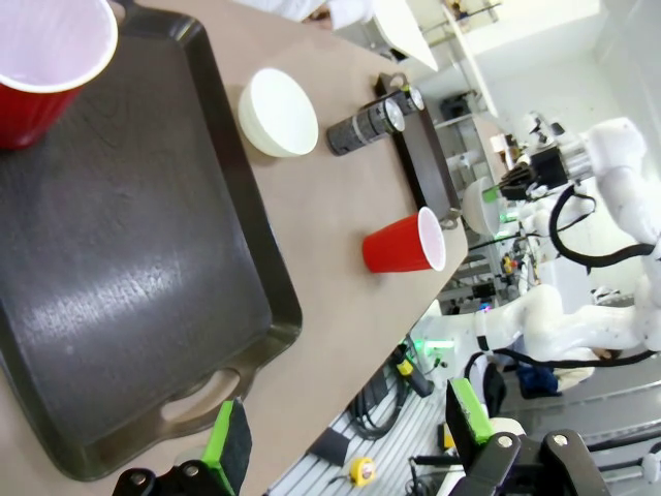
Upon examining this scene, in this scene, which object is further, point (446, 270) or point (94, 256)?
point (446, 270)

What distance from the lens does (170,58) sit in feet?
1.12

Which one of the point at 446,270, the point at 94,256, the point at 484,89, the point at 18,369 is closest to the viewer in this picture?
the point at 18,369

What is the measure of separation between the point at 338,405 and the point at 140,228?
0.32 m

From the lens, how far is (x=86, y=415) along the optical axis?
0.695 ft

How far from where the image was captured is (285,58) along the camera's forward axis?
523mm

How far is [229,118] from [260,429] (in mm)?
322

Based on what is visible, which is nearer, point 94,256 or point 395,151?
point 94,256

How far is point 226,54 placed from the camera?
41.7 centimetres

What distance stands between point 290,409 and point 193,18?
45.2 centimetres

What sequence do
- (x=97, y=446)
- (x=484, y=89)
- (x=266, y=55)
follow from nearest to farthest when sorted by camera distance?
1. (x=97, y=446)
2. (x=266, y=55)
3. (x=484, y=89)

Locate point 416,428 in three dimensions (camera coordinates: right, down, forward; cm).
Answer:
(23.0, 46.4, 90.5)

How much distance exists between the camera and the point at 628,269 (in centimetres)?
328.6

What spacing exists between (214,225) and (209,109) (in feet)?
0.43

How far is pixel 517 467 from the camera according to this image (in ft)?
0.25

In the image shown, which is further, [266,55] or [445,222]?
[445,222]

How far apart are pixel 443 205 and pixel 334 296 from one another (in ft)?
2.03

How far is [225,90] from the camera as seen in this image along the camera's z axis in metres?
0.36

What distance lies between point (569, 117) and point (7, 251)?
481.0 centimetres

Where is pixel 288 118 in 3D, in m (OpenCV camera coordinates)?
(-0.048, -0.157, 0.414)

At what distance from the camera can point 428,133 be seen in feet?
3.39

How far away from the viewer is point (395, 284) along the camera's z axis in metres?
0.65

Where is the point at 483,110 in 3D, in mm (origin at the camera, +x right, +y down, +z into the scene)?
(1604, -1499, 3497)
